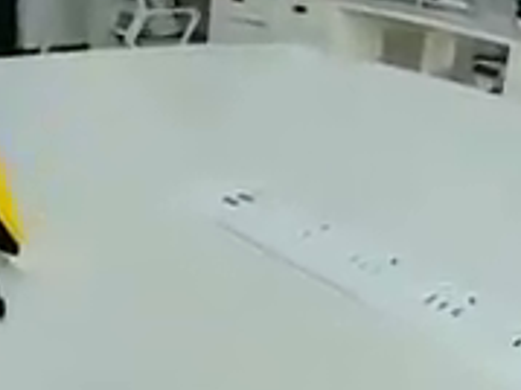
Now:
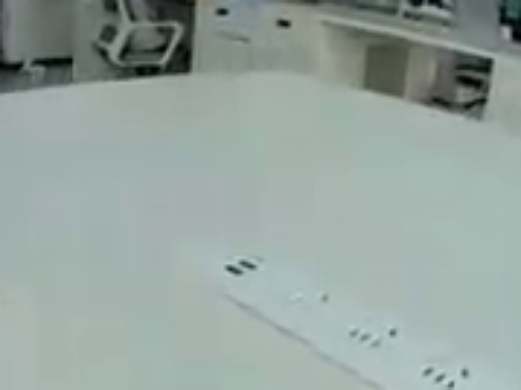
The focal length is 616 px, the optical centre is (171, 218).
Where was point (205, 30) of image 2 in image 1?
[221, 15]
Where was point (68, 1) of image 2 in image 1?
out of view
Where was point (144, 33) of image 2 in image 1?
[160, 20]
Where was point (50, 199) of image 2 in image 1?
[55, 144]
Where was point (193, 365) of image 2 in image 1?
[190, 286]
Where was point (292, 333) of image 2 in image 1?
[295, 261]
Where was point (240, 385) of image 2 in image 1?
[238, 306]
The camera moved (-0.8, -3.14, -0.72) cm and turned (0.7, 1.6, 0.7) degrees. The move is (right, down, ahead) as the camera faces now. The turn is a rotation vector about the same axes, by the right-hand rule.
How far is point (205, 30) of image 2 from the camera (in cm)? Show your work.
Match in image 1: (221, 15)
Lens distortion: too large to triangulate
Estimated depth ≈ 294.2 cm
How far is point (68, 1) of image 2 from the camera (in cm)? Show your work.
Match in image 1: out of view, so can't triangulate
Estimated depth ≈ 452.0 cm
